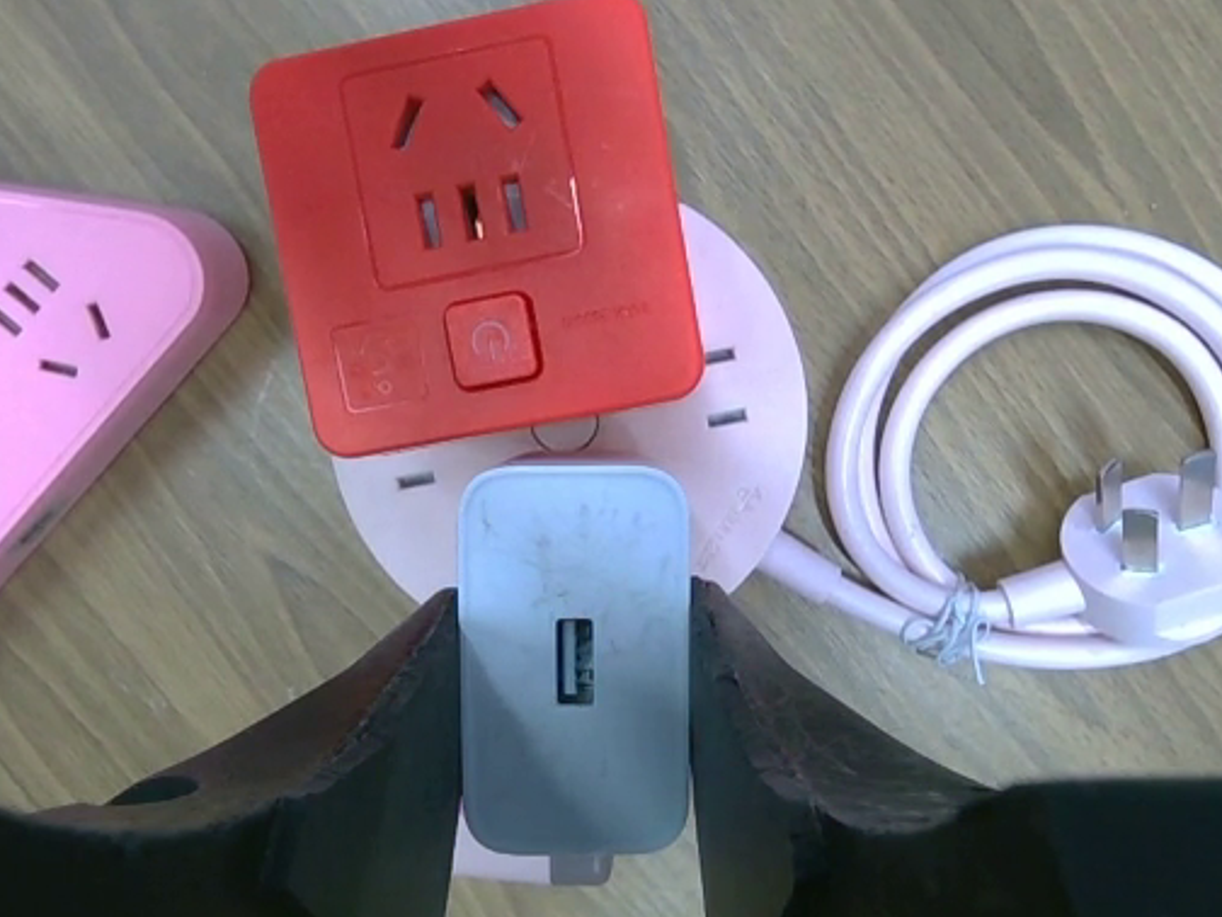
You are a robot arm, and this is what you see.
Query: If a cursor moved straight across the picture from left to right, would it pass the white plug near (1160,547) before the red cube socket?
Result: no
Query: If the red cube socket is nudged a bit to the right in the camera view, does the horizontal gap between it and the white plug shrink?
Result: yes
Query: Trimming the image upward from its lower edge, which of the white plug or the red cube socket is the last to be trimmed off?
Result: the red cube socket
